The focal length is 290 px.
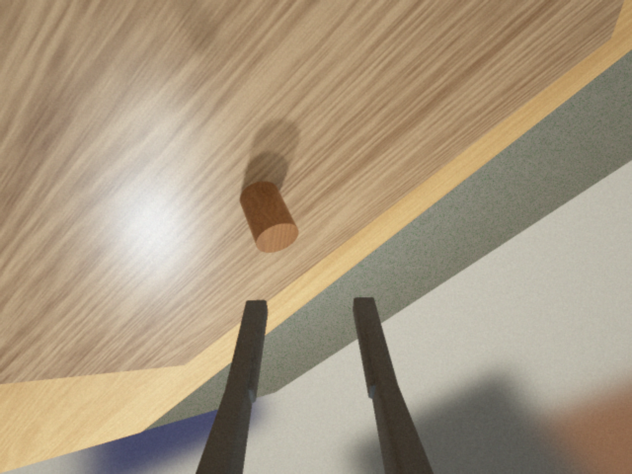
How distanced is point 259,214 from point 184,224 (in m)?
0.063

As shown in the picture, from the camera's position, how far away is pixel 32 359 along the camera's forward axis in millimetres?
266

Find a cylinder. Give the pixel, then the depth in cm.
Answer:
[268, 217], 19.2 cm

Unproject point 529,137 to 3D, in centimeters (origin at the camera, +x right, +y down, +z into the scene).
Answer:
(146.8, -68.1, 195.8)

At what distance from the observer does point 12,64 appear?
11.2 cm

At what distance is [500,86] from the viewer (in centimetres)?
23.8

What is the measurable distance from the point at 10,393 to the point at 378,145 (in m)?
0.448

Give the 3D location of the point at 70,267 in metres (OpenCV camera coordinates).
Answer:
(-0.173, 0.021, 0.201)

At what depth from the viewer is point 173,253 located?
9.16 inches

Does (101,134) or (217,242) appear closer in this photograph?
(101,134)

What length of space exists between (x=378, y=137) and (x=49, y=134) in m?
0.201

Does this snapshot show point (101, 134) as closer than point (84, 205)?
Yes

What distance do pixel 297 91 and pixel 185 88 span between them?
0.062 metres

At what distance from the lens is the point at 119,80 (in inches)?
5.12

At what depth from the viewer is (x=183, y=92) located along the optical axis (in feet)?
0.474

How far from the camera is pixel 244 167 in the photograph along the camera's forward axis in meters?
0.196

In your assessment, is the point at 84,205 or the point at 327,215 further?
the point at 327,215

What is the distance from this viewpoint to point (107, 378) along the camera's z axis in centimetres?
36.6
